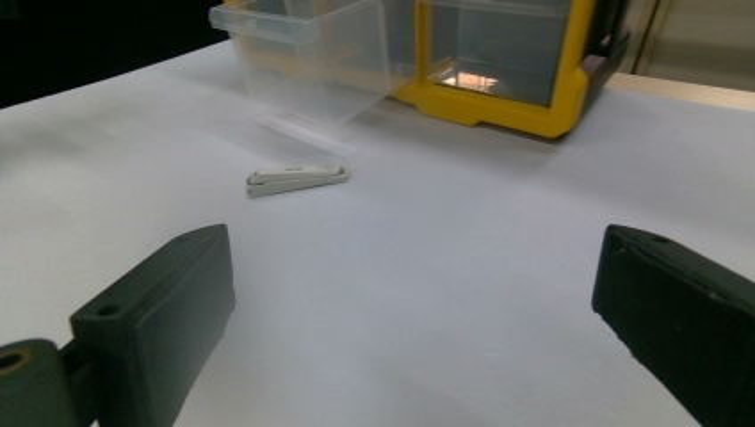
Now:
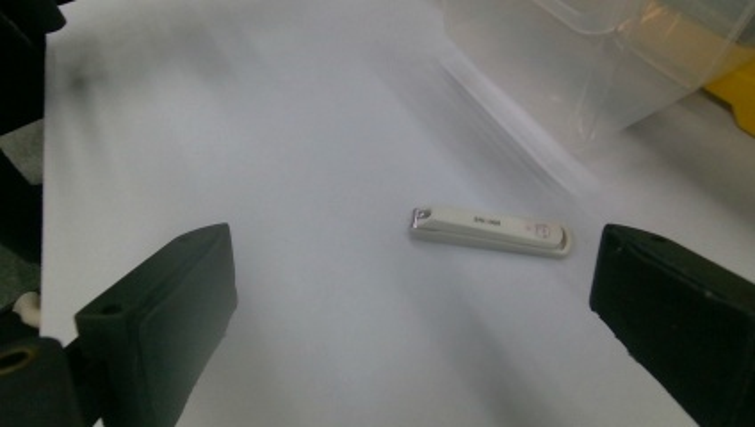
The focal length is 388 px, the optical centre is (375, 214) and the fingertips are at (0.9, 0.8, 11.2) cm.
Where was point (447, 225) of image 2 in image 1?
[269, 175]
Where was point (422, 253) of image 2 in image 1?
[258, 200]
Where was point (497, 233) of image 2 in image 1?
[301, 173]
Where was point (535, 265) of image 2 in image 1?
[330, 188]
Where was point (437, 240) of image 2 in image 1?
[267, 194]
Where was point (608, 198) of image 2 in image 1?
[367, 155]
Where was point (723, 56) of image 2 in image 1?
[390, 80]
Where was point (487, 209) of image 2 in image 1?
[292, 166]
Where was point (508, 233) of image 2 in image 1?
[307, 172]
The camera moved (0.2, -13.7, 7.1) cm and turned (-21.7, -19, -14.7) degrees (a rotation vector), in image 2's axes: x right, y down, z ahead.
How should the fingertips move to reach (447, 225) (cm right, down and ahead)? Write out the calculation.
In image 1: (269, 175)
Lens distortion: small
Corrected for the turn = (269, 175) rotated by (21.7, 19, 14.7) degrees = (430, 5)
Parallax in y = 5 - 225 = -220 px
Pixels from centre = 5 - 214 = -209 px
Depth = (focal length × move down - pixels from centre × move ahead) / parallax = (388 × (-13.7) - (-209) × 7.1) / (-220) = (-5315.6 - (-1483.9)) / (-220) = -3831.7 / (-220) = 17.4 cm
Right of the camera = (x - centre x) × depth / focal length = (447 - 375) × 17.4 / 388 = 3.2 cm
Down from the camera = (y - centre y) × depth / focal length = (225 - 214) × 17.4 / 388 = 0.5 cm
From the fingertips = (right, down, depth) - fingertips = (3.2, 0.5, 17.4) - (0.9, 0.8, 11.2) = (2.3, -0.3, 6.2) cm
Is that point where the fingertips would close? no
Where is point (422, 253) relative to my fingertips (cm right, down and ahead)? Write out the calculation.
In image 1: (258, 200)
Lens distortion: small
Corrected for the turn = (258, 200) rotated by (21.7, 19, 14.7) degrees = (413, 32)
Parallax in y = 32 - 253 = -221 px
Pixels from centre = 32 - 214 = -182 px
Depth = (focal length × move down - pixels from centre × move ahead) / parallax = (388 × (-13.7) - (-182) × 7.1) / (-221) = (-5315.6 - (-1292.2)) / (-221) = -4023.4 / (-221) = 18.2 cm
Right of the camera = (x - centre x) × depth / focal length = (422 - 375) × 18.2 / 388 = 2.2 cm
Down from the camera = (y - centre y) × depth / focal length = (253 - 214) × 18.2 / 388 = 1.8 cm
From the fingertips = (right, down, depth) - fingertips = (2.2, 1.8, 18.2) - (0.9, 0.8, 11.2) = (1.3, 1.0, 7.0) cm
Is that point where the fingertips would close? no
